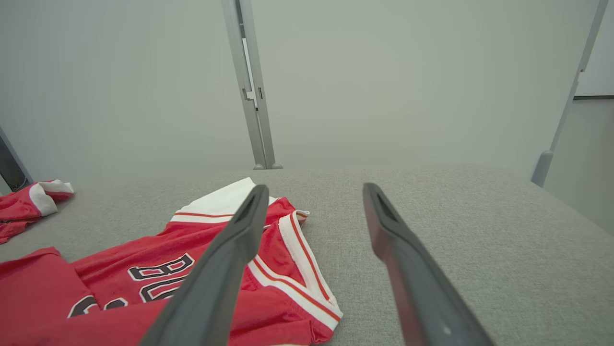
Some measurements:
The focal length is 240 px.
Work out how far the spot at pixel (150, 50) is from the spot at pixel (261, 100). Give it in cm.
37.2
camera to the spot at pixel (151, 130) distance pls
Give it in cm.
82.9
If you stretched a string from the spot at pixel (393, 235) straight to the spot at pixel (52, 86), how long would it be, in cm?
118.7
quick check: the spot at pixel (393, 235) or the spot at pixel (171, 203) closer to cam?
spot at pixel (393, 235)
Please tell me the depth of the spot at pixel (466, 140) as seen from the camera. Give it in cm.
77.2
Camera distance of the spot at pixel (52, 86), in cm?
77.2
